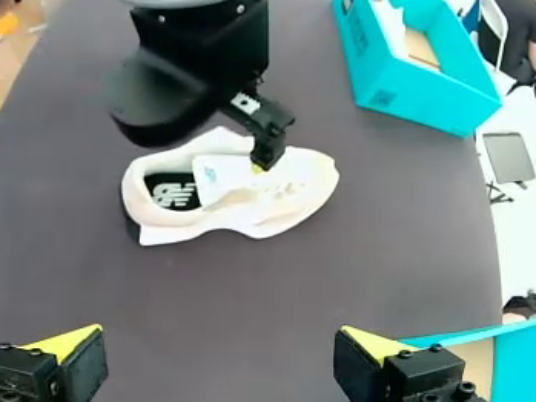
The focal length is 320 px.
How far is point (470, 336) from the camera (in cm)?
28.0
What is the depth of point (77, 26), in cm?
54.1
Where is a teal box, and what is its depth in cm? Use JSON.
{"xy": [453, 98], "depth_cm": 45.7}
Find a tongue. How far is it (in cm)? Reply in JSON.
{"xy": [221, 174], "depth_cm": 37.1}
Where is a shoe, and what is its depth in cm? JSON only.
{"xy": [241, 201], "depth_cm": 37.3}
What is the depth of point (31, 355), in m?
0.071
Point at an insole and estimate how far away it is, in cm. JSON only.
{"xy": [171, 189], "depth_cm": 39.9}
